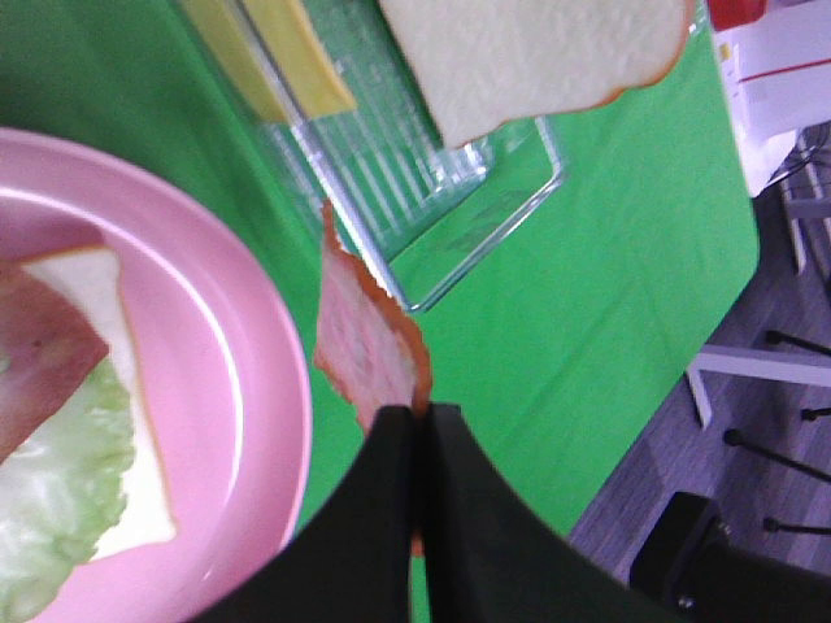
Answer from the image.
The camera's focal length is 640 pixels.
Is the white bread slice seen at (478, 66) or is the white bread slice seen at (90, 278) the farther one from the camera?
My answer is the white bread slice seen at (478, 66).
